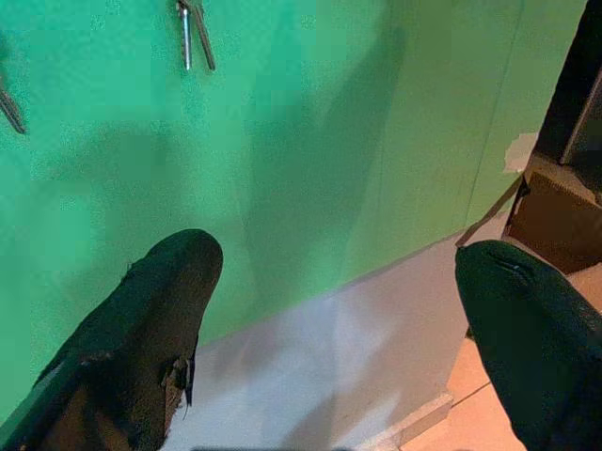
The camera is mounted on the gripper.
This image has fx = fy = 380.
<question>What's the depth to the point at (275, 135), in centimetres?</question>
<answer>24.3 centimetres</answer>
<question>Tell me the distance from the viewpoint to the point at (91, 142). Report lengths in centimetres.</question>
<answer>19.6 centimetres</answer>
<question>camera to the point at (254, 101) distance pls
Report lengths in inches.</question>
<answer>8.8 inches</answer>
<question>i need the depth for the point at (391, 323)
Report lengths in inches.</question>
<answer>18.4 inches</answer>
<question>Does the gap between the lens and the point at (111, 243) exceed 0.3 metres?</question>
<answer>no</answer>
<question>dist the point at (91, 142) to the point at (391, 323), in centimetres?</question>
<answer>38.3 centimetres</answer>
